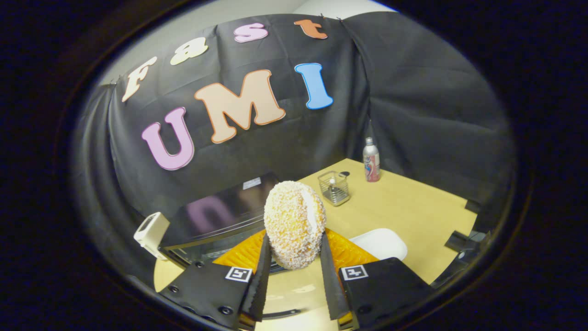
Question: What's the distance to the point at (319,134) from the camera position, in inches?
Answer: 29.2

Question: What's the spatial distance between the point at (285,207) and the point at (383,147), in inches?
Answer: 38.2

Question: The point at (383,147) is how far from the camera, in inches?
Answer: 34.2

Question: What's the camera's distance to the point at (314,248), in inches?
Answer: 4.2

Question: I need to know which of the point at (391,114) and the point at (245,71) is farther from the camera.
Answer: point at (391,114)

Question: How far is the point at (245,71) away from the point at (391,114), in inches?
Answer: 31.8

